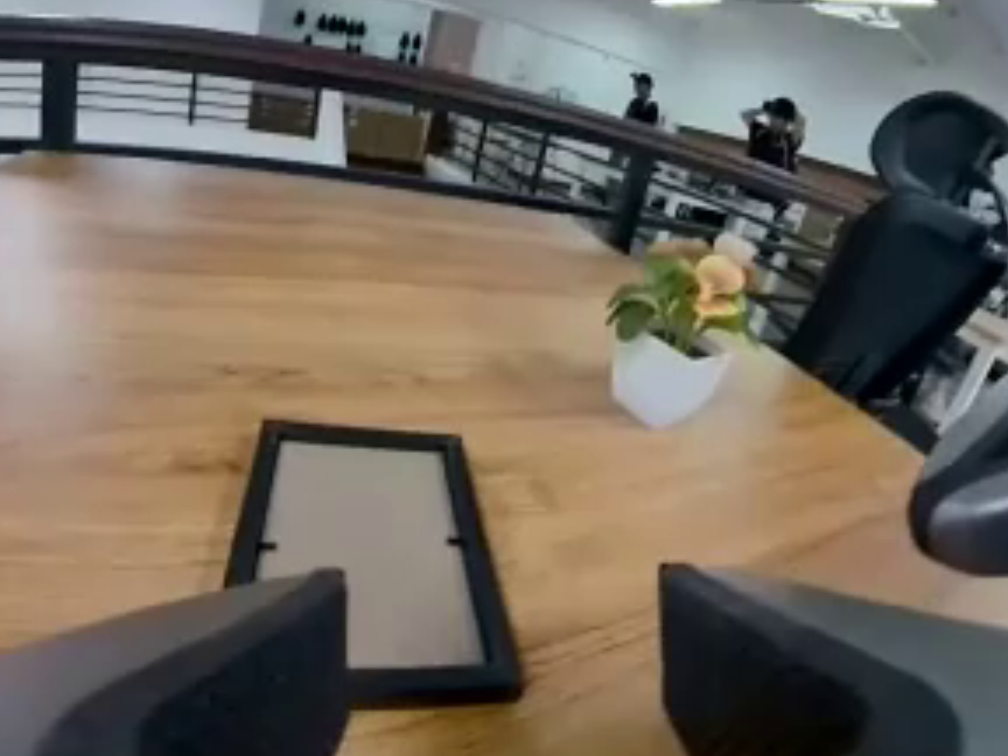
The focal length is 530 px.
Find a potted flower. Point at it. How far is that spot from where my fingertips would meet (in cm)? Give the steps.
Where the fingertips would meet: at (541, 560), depth ≈ 11.0 cm
Potted flower: at (670, 323), depth ≈ 36.4 cm
Ahead = object depth - fingertip depth = 36.4 - 11.0 = 25.4 cm
Right of the fingertips ≈ 10.9 cm
Down from the fingertips ≈ -5.0 cm
Total distance = √(ahead² + right² + down²) = √(25.4² + 10.9² + (-5.0)²) = 28.1 cm
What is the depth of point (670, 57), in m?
5.735
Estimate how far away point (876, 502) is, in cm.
35.8
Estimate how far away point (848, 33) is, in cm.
420.2
